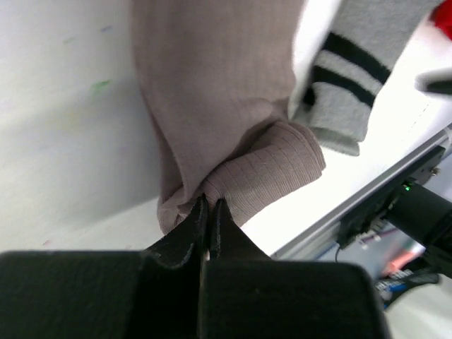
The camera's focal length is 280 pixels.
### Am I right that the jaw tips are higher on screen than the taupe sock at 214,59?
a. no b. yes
a. no

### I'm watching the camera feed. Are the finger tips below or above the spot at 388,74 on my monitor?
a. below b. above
a. below

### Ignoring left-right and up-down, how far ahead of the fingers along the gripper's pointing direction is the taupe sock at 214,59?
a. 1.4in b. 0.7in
a. 1.4in

